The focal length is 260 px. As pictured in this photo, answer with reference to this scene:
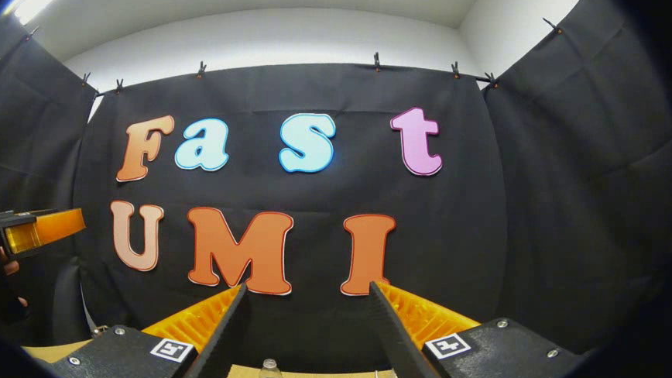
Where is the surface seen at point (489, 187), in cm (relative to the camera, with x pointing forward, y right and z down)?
(69.3, 48.3, -0.8)

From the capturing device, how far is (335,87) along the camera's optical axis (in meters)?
0.67

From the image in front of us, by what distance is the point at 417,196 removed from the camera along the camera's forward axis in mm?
677

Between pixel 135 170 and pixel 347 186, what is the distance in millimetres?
664

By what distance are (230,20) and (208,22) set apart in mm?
137

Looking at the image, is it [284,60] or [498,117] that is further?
[284,60]

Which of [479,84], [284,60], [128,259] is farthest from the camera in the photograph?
[284,60]

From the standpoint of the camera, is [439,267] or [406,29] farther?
[406,29]

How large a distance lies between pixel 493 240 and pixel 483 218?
0.09 metres

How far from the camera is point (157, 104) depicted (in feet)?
2.16

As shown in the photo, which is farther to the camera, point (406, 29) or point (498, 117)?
point (406, 29)

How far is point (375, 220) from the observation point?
2.150 feet

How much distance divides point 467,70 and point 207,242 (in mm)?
1656

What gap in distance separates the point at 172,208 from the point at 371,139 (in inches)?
23.57

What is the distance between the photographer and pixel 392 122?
2.225 ft

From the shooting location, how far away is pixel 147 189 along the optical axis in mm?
611

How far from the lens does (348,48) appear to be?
1.22 m

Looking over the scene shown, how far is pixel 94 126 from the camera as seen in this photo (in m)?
0.64

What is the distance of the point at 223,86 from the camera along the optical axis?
0.65m

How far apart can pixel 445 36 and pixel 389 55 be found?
1.762 ft

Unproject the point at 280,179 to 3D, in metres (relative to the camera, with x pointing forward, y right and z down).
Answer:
(0.640, -0.140, -0.029)

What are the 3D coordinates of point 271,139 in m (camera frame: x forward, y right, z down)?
(0.647, -0.167, -0.149)

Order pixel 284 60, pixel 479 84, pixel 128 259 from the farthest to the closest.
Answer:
pixel 284 60 → pixel 479 84 → pixel 128 259
